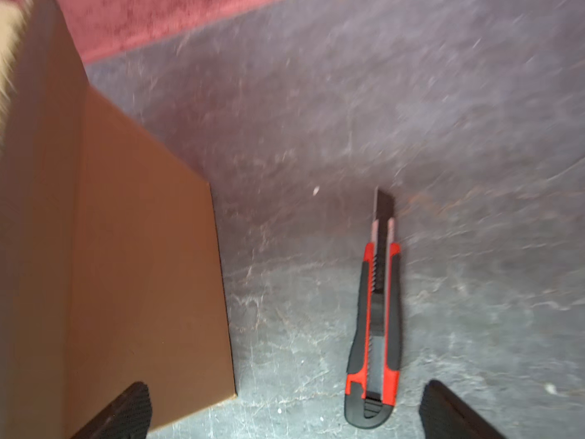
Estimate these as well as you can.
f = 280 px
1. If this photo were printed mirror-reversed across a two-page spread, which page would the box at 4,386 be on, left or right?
Right
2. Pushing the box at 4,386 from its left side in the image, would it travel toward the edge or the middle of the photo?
The middle
